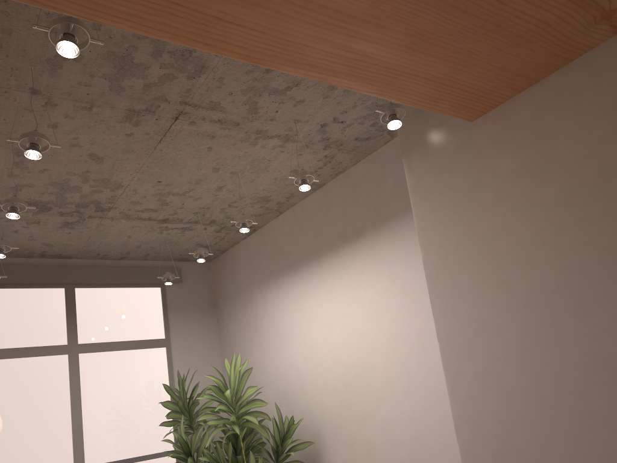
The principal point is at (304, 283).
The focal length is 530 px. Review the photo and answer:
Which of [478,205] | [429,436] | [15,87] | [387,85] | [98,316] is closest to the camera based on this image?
[387,85]

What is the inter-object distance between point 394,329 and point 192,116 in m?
2.02

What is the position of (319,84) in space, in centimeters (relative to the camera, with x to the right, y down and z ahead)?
(8, -115, 307)

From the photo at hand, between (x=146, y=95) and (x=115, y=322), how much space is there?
10.9 ft

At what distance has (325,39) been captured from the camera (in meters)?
1.74

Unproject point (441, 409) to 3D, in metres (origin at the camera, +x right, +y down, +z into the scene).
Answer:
(0.91, 0.84, 3.55)

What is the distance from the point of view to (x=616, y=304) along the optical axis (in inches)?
76.8

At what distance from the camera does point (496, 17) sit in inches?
69.1

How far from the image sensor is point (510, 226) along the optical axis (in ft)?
7.59

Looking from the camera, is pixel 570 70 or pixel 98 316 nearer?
pixel 570 70

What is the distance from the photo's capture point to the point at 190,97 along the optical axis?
9.92 feet

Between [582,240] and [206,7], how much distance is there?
1.58 metres

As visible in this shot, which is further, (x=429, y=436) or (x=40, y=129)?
(x=429, y=436)

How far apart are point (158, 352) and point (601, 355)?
477 cm

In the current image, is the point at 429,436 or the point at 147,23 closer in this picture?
the point at 147,23

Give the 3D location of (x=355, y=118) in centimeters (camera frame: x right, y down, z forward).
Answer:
(34, -109, 353)

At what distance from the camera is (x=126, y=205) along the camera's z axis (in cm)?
442

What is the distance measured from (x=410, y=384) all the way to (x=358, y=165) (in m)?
1.75

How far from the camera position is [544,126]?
7.15ft

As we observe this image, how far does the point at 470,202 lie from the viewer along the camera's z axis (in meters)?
2.49

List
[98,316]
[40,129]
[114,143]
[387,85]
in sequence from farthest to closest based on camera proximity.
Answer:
[98,316], [114,143], [40,129], [387,85]

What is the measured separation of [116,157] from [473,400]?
2717 millimetres

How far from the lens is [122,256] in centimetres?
578
